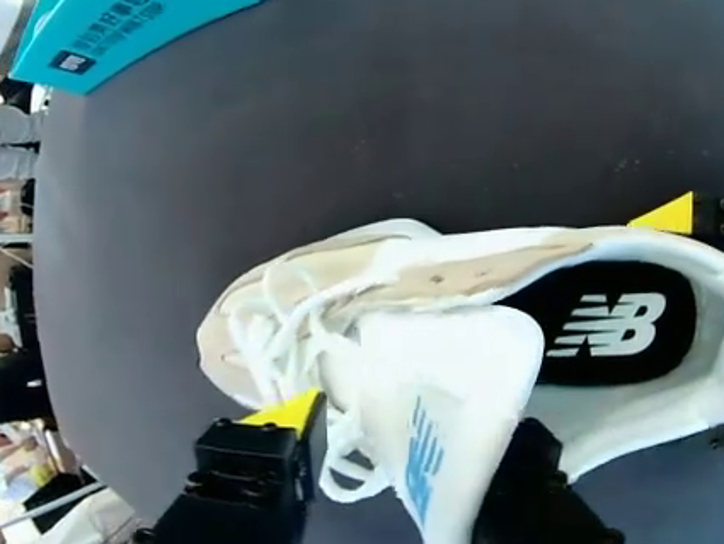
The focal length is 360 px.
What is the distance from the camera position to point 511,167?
18.2cm

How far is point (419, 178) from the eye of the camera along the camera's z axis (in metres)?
0.203

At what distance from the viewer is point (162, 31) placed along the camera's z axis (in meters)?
0.258

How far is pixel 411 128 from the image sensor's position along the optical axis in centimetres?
20.2

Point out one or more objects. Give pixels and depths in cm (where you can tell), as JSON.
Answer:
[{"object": "dark insole", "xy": [614, 324], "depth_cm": 13.6}, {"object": "laces", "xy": [271, 331]}, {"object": "raised white tongue", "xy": [431, 401]}]

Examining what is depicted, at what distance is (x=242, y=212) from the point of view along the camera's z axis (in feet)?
0.829

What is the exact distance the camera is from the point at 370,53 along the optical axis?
207 mm

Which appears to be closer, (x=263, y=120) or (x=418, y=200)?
(x=418, y=200)

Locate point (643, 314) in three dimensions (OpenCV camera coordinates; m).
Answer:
(0.129, 0.022, 0.129)

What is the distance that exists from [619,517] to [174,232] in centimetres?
42.4

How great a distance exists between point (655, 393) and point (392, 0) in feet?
0.922

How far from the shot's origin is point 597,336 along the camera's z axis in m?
0.139

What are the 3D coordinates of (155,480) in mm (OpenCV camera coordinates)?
(-266, 269, 351)

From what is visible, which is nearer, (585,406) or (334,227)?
(585,406)

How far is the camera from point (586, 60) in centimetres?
15.6

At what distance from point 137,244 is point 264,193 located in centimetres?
17.3

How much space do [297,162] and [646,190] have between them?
0.724 feet
